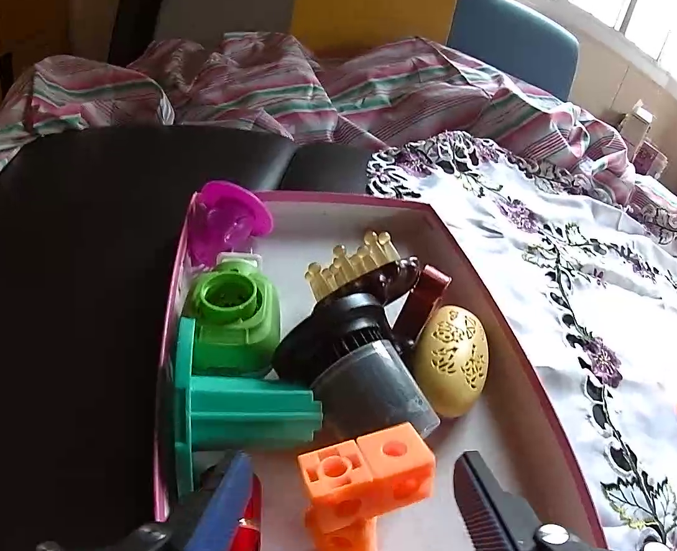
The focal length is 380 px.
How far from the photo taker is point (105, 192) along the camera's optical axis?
319 millimetres

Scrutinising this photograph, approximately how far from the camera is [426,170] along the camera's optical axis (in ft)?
1.437

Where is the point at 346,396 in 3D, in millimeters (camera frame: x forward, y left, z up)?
(149, -3, -49)

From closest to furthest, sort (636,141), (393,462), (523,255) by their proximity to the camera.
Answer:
(393,462)
(523,255)
(636,141)

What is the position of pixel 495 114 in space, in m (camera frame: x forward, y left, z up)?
(0.588, -0.263, 0.292)

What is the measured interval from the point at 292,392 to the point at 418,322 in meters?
0.090

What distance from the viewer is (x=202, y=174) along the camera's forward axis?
1.184 feet

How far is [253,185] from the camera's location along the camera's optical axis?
35.6 cm

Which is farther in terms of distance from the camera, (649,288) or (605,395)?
(649,288)

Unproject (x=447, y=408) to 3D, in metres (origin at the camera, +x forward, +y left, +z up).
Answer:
(0.171, -0.053, -0.063)

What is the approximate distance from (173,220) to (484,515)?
0.299 metres

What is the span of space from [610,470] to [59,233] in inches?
18.22

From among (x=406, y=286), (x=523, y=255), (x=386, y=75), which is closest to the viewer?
(x=406, y=286)

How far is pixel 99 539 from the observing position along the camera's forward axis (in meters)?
0.114

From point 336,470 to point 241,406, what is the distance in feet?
0.161

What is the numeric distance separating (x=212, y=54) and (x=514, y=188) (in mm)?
623

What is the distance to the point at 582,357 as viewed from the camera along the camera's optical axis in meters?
0.257

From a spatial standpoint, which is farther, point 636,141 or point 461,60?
point 636,141

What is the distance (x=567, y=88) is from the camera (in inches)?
33.04

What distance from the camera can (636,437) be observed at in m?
0.209

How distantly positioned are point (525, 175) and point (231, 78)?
1.682ft

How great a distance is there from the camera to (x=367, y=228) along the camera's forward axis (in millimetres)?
302

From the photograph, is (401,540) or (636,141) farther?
(636,141)
